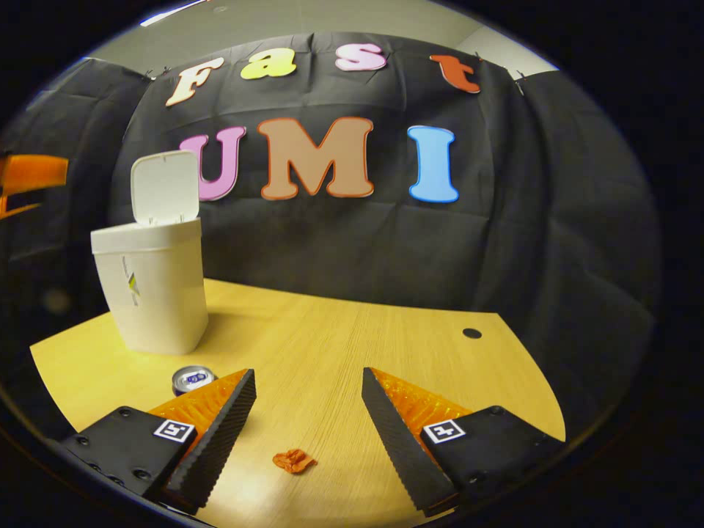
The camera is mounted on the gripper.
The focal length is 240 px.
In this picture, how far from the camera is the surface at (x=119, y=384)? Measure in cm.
~20.1 cm
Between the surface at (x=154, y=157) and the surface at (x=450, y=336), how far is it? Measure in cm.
~84.6 cm
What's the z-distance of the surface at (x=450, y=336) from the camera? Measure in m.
~0.516 m
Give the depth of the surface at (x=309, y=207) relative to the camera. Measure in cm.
~71.1 cm
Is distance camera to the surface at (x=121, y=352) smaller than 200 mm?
nope
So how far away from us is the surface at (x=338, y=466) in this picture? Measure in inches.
~7.1 in
